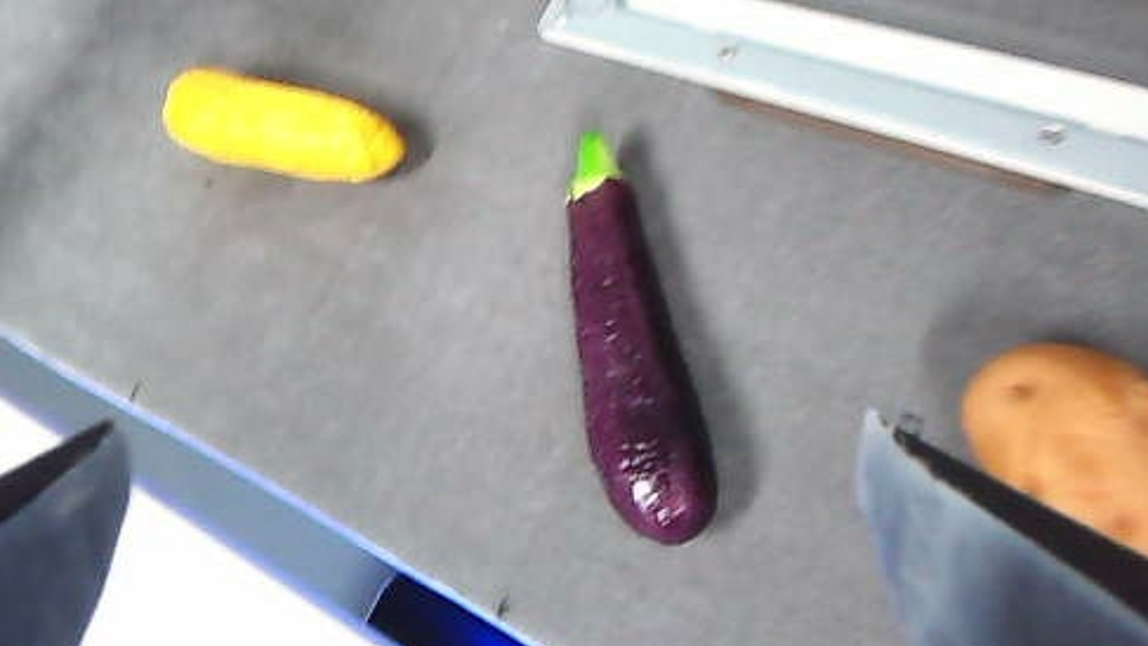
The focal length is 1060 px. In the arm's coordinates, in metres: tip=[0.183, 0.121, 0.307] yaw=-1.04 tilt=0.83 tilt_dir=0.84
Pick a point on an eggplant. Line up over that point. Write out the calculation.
Eggplant: pixel (644, 427)
Going straight down, the gripper lands at: (753, 618)
Gap right in the image ≈ -0.030 m
Gap up in the image ≈ 0.064 m
Image right, in the arm's axes = (cos(yaw), sin(yaw)) = (cos(-1.04), sin(-1.04)) = (0.506, -0.862)
Image up, in the arm's axes = (-sin(yaw), cos(yaw)) = (0.862, 0.506)
Move = gap right × image right + gap up × image up = -0.030 × (0.506, -0.862) + 0.064 × (0.862, 0.506) = (0.040, 0.058) m
New position = tip + move = (0.183, 0.121) + (0.040, 0.058) = (0.223, 0.179) m
Distance to move = √(0.040² + 0.058²) = 0.070 m
Lined up to begin with (within 0.02 m)? 0.070 ≥ 0.02, so no
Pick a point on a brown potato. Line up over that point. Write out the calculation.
Brown potato: pixel (1069, 423)
Going straight down, the gripper lands at: (753, 618)
Gap right in the image ≈ 0.106 m
Gap up in the image ≈ 0.052 m
Image right, in the arm's axes = (cos(yaw), sin(yaw)) = (cos(-1.04), sin(-1.04)) = (0.506, -0.862)
Image up, in the arm's axes = (-sin(yaw), cos(yaw)) = (0.862, 0.506)
Move = gap right × image right + gap up × image up = 0.106 × (0.506, -0.862) + 0.052 × (0.862, 0.506) = (0.098, -0.065) m
New position = tip + move = (0.183, 0.121) + (0.098, -0.065) = (0.281, 0.056) m
Distance to move = √(0.098² + (-0.065)²) = 0.118 m
Lined up to begin with (within 0.02 m)? 0.118 ≥ 0.02, so no
